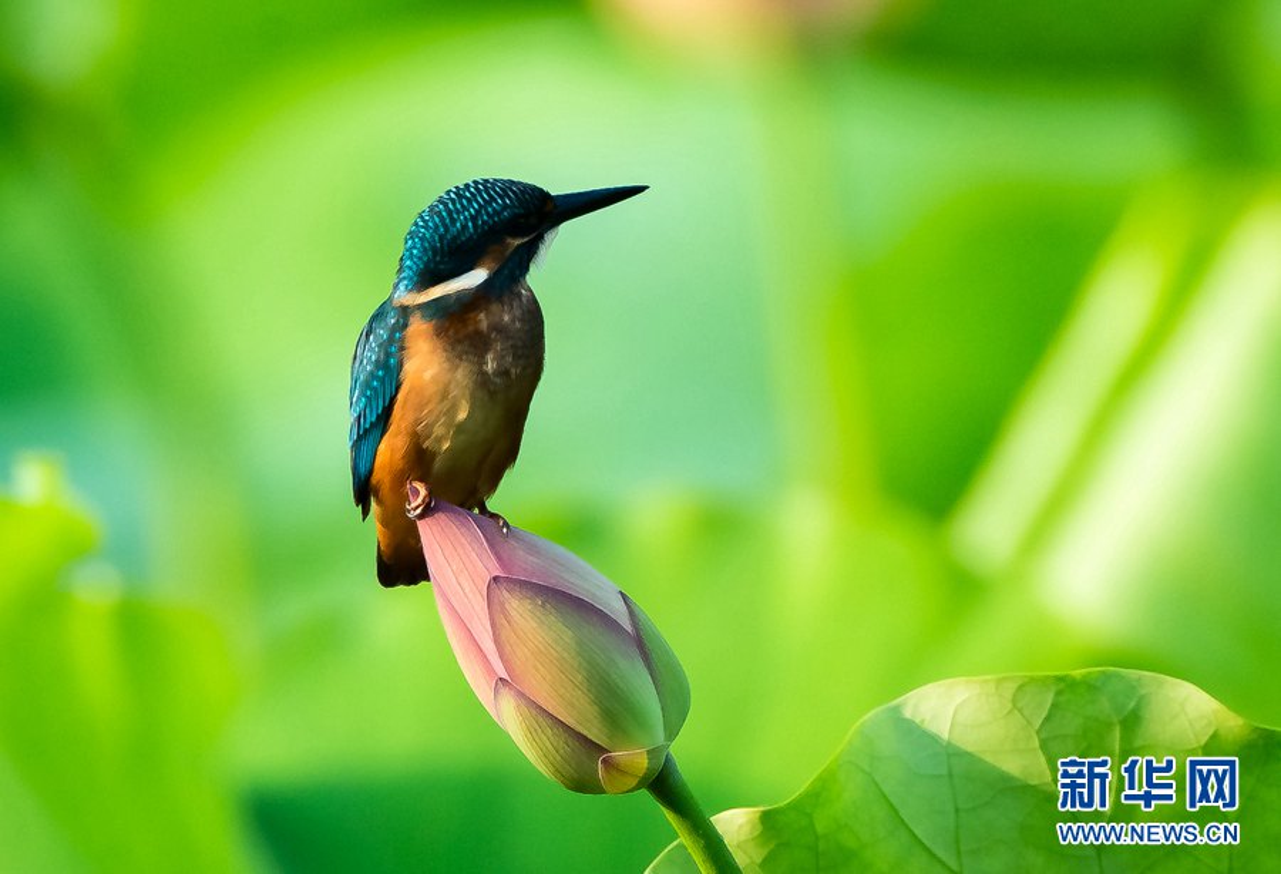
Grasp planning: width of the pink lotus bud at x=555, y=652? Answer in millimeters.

Somewhere near 50 millimeters.

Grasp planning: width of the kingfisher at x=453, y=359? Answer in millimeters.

Somewhere near 55 millimeters.

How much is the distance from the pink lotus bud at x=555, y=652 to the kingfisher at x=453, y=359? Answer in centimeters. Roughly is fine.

Roughly 11 centimeters in a straight line.

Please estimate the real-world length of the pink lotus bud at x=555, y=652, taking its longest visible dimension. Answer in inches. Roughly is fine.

around 4 inches

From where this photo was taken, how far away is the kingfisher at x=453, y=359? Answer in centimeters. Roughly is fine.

68 centimeters.

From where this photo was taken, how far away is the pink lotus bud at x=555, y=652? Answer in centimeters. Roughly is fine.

62 centimeters.

